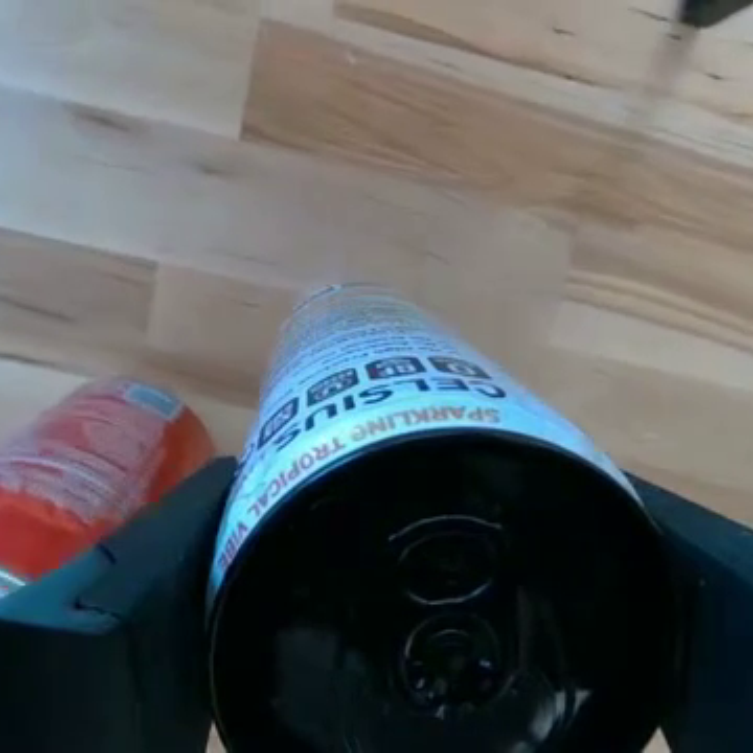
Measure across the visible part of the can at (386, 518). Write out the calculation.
True size: about 5.1 cm
Opposite edges: (222, 518), (649, 518)
Size in the image = 649 - 222 = 427 px
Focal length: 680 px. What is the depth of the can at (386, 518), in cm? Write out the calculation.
Distance from the camera = focal length * true size / size in the image = 680 * 5.1 / 427 = 8.1 cm
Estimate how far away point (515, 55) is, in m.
0.224
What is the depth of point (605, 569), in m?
0.080
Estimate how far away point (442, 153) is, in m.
0.229
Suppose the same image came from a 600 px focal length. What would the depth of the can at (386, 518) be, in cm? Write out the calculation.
Distance from the camera = focal length * true size / size in the image = 600 * 5.1 / 427 = 7.2 cm
